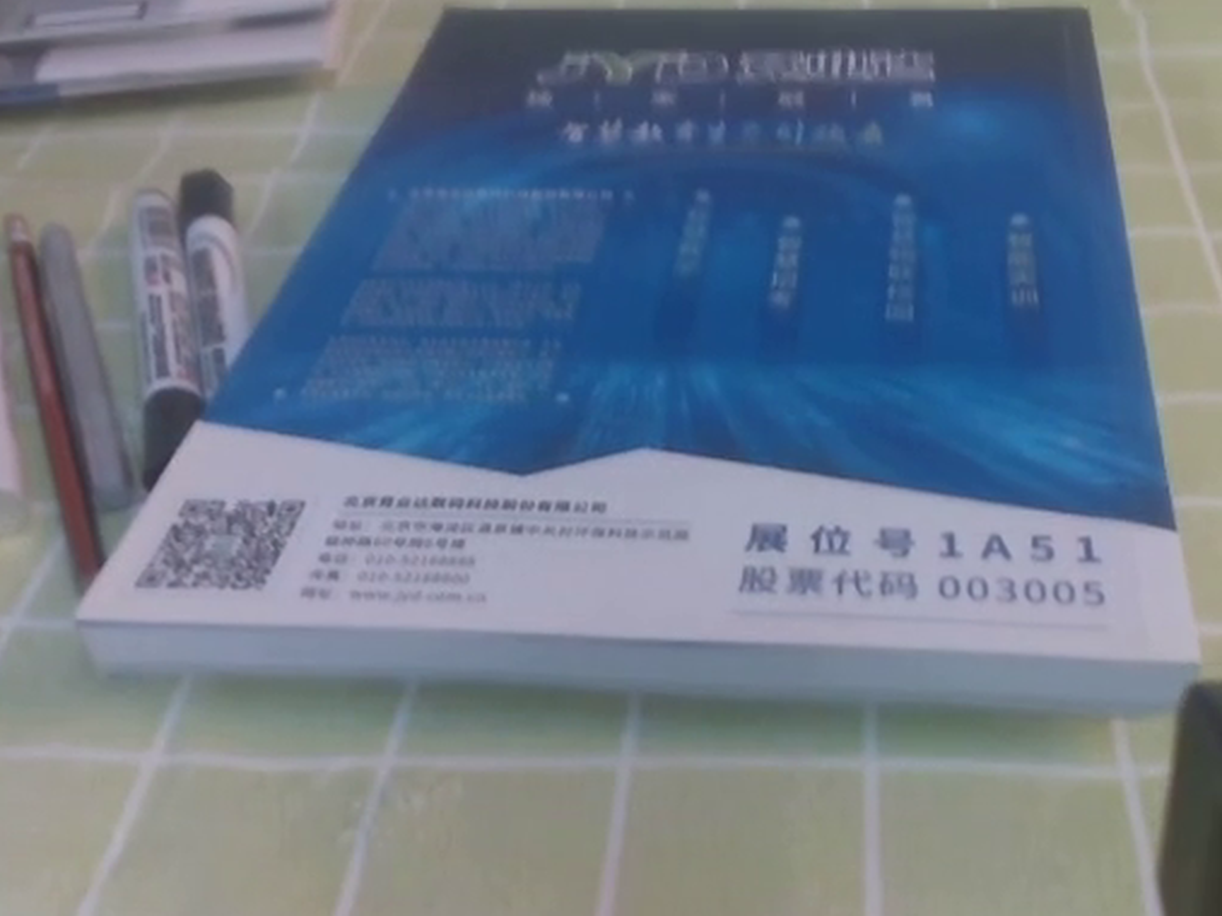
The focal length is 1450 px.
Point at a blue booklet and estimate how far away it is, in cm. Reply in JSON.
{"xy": [700, 355], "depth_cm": 33.8}
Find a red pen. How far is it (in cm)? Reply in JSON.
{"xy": [78, 517], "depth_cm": 34.8}
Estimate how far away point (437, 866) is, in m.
0.270
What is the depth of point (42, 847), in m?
0.279
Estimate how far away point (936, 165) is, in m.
0.402
